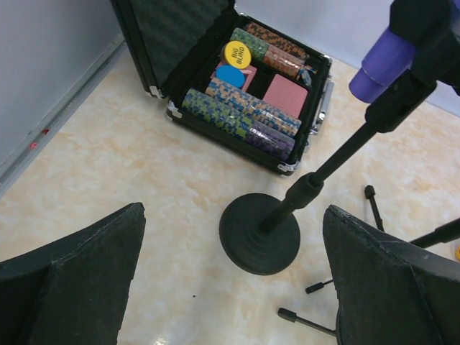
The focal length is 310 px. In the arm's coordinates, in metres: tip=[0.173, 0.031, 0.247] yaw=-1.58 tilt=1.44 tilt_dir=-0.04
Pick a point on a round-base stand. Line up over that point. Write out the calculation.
Round-base stand: at (259, 233)
Where the gripper would land: (171, 301)
Error right in the image ≈ 0.099 m
Error up in the image ≈ 0.085 m
Image right, in the arm's axes = (cos(yaw), sin(yaw)) = (cos(-1.58), sin(-1.58)) = (-0.009, -1.000)
Image up, in the arm's axes = (-sin(yaw), cos(yaw)) = (1.000, -0.009)
Move = error right × image right + error up × image up = 0.099 × (-0.009, -1.000) + 0.085 × (1.000, -0.009) = (0.084, -0.100) m
Target = tip + move = (0.173, 0.031) + (0.084, -0.100) = (0.257, -0.069) m
Length of the move = √(0.084² + (-0.100)²) = 0.131 m
Already lined up (within 0.02 m)? 0.131 ≥ 0.02, so no
